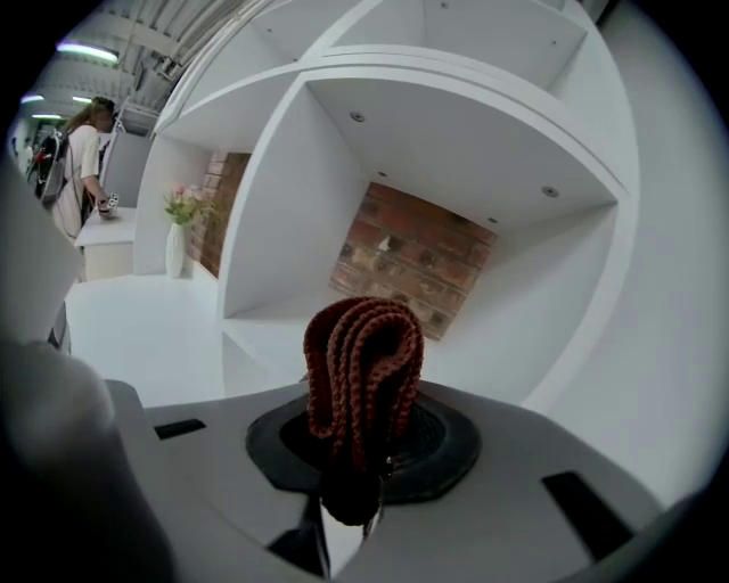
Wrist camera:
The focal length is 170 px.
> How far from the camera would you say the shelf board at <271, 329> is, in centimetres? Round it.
That's 17 centimetres.
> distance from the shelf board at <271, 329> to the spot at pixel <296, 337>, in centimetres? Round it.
Best guess: 3 centimetres.
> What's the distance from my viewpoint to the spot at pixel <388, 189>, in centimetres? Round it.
About 37 centimetres from the camera.
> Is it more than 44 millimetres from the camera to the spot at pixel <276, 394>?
yes
